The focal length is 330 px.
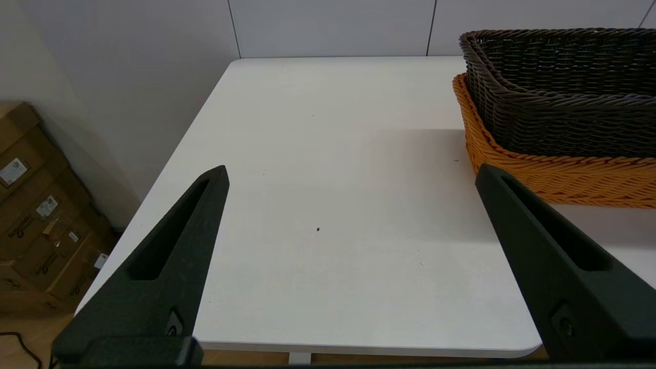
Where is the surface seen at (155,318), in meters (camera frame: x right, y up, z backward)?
(-0.036, -0.026, -0.067)

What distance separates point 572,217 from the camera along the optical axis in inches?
14.69

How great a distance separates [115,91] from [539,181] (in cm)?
86.3

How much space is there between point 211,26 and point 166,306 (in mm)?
713

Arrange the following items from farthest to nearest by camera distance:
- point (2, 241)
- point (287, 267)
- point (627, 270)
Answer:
1. point (2, 241)
2. point (287, 267)
3. point (627, 270)

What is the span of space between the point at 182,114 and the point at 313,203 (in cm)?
56.3

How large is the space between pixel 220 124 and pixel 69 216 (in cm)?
73.9

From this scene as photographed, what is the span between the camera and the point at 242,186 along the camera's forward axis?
0.417 metres

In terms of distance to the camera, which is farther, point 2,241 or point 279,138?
point 2,241

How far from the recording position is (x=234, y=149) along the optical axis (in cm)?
47.3

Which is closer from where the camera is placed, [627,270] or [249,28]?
[627,270]

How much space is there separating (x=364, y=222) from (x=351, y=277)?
0.234 ft

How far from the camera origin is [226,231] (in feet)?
1.202

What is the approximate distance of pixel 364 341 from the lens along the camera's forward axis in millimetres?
279

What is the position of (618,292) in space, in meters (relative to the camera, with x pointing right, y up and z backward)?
(0.059, -0.022, -0.068)

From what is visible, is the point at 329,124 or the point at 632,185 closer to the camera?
the point at 632,185

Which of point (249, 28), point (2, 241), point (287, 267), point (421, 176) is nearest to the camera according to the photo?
point (287, 267)

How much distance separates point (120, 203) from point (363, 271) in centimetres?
99.0

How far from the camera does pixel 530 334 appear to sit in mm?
281

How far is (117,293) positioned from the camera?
0.227ft

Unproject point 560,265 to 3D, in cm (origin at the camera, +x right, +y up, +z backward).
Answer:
(5.4, -1.8, -7.8)

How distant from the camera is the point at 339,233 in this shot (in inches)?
14.24

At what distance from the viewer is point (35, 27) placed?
66.8cm
